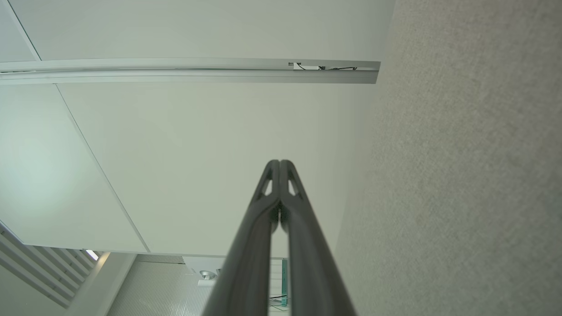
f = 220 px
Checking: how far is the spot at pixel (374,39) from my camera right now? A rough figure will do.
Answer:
23 in.
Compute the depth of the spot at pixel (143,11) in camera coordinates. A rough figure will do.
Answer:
22 in.
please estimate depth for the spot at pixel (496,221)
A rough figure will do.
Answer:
5 in.
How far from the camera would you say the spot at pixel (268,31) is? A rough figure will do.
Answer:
23 in.
